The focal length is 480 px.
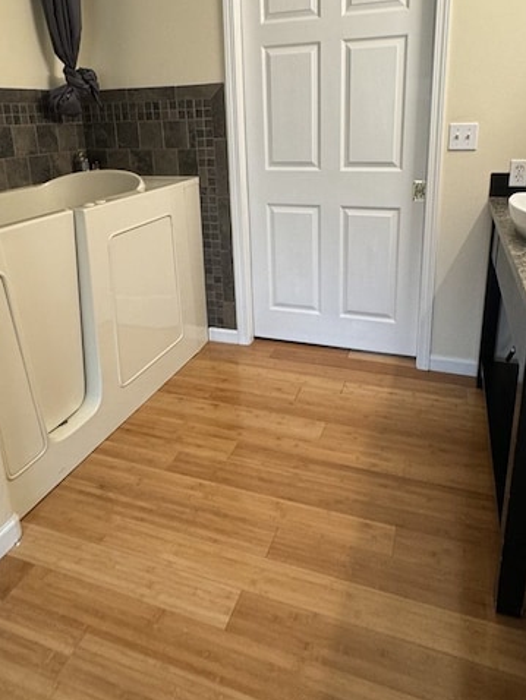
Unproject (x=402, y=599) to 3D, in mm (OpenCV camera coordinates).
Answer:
(349, 600, 1358)

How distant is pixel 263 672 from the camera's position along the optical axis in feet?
4.00

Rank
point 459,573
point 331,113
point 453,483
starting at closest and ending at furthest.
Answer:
point 459,573 < point 453,483 < point 331,113

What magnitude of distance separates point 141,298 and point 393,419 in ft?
3.79

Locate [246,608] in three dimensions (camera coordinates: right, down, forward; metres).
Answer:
(-0.04, 0.62, 1.35)

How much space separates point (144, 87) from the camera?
7.21ft

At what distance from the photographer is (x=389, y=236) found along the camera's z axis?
86.3 inches

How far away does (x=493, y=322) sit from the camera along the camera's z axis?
6.66 feet

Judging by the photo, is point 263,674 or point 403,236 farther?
point 403,236

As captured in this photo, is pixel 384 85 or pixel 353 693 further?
pixel 384 85

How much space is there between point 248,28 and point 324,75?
43 cm

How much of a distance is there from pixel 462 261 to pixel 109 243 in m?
1.51

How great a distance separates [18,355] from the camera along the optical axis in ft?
4.90

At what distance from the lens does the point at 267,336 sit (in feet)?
8.73

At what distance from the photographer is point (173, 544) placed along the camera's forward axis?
5.02 feet

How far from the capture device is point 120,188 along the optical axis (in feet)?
7.21

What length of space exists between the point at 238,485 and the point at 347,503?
36 cm

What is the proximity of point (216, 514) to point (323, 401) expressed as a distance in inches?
28.4

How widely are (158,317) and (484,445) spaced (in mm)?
1412

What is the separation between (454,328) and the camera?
7.33 ft

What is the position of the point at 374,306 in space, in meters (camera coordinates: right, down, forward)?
(0.55, -0.24, 2.38)

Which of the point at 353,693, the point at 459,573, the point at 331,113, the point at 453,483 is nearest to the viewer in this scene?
the point at 353,693

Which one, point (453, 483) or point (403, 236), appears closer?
point (453, 483)
